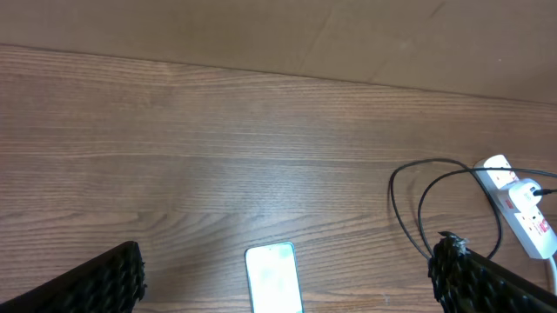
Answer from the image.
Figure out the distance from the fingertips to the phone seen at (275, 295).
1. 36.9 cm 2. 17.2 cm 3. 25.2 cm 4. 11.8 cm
1.
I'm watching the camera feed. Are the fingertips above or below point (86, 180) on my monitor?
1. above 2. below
2.
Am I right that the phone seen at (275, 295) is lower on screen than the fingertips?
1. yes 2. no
1.
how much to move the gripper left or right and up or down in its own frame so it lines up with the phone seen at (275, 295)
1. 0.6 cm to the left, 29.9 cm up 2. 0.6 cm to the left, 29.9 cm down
2.
